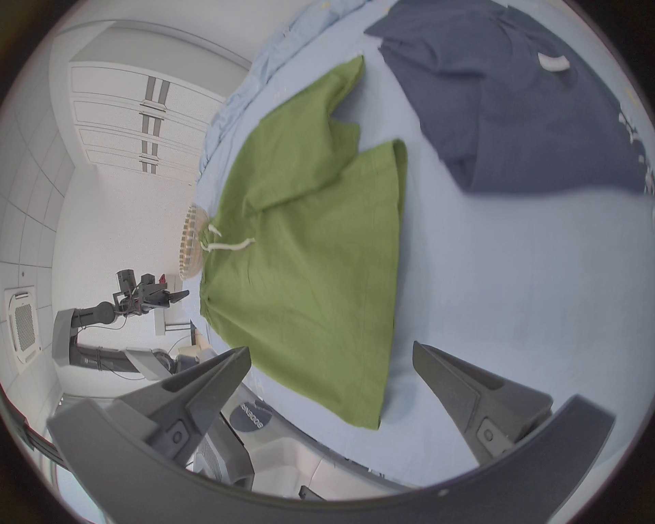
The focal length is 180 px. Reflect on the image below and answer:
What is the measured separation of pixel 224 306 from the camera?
12.51 inches

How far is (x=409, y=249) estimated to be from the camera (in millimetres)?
127

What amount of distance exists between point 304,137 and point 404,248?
144mm

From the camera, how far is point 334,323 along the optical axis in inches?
6.01

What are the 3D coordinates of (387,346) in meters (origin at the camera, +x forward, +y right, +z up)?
(0.118, 0.045, -0.061)

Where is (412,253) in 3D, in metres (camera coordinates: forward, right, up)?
(0.125, 0.065, 0.007)

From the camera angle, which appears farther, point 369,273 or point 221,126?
point 221,126

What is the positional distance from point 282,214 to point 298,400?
24.5 cm

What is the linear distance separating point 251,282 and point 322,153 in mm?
205

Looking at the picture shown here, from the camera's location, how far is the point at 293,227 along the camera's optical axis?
0.194 m

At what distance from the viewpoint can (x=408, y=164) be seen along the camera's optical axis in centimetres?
12.7

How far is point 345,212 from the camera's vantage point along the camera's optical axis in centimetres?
15.5

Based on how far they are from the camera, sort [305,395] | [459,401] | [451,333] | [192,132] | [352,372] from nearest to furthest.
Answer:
[459,401]
[451,333]
[352,372]
[305,395]
[192,132]

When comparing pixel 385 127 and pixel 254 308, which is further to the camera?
pixel 254 308

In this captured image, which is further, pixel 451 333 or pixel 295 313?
pixel 295 313

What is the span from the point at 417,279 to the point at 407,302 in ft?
0.061

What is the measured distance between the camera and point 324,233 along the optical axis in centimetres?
16.6

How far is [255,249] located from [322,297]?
0.469 ft

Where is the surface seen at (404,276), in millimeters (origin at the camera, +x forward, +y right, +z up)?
(129, 60, -11)

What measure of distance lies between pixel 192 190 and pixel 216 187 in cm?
203.1

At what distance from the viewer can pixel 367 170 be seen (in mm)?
144

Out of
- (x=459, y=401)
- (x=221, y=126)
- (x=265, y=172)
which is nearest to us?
(x=459, y=401)

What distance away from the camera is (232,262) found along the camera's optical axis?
0.311 meters
